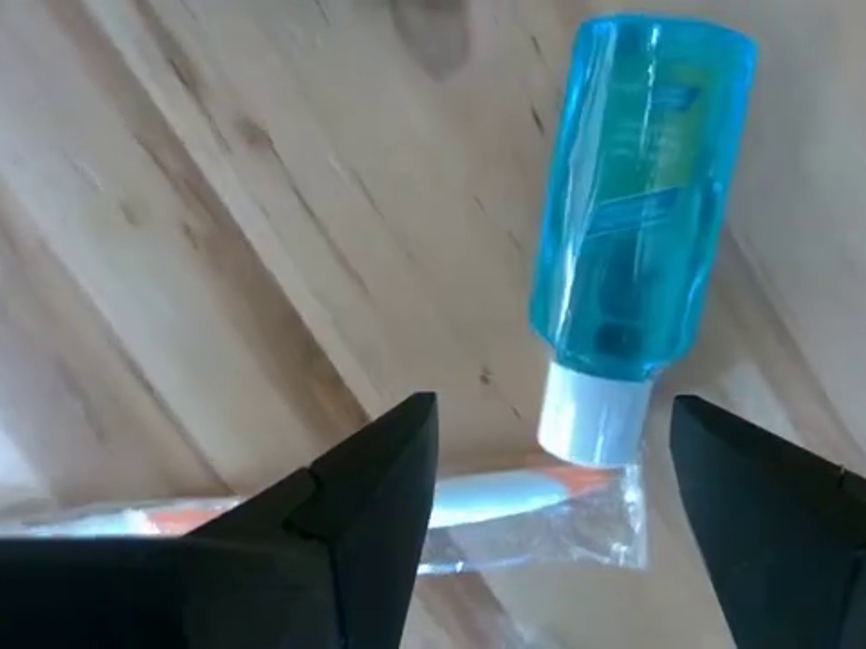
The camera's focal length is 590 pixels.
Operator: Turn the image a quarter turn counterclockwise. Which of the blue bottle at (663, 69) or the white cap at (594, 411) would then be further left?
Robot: The blue bottle.
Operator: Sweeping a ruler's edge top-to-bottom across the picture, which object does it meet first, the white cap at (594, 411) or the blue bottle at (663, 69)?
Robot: The blue bottle.
